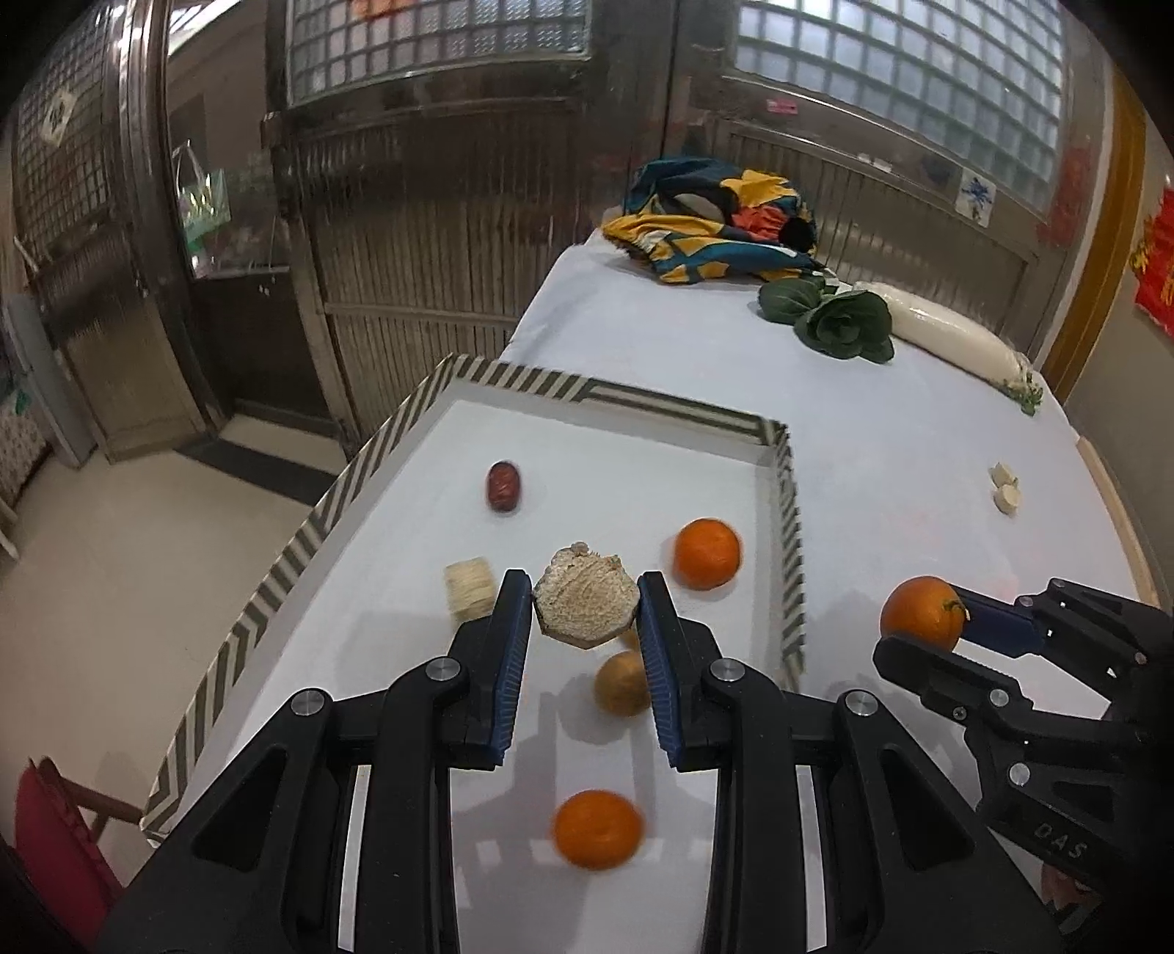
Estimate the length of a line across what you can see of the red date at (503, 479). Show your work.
Actual size ≈ 2.8 cm
Opposite edges: (503, 461), (503, 512)
Size in the image = 512 − 461 = 51 px
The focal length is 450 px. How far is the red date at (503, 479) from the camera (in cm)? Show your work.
Distance = focal length × actual size ÷ size in the image = 450 × 2.8 ÷ 51 = 24.7 cm
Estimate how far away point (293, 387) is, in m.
1.308
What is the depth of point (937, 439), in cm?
32.5
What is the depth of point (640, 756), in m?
0.157
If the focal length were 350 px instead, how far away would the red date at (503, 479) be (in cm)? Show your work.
Distance = focal length × actual size ÷ size in the image = 350 × 2.8 ÷ 51 = 19.2 cm
